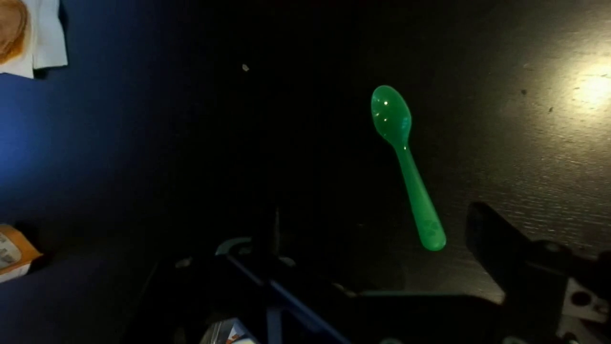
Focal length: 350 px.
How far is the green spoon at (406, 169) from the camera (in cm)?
31.9
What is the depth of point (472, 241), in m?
0.155
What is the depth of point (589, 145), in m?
0.277
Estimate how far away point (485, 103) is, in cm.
29.8
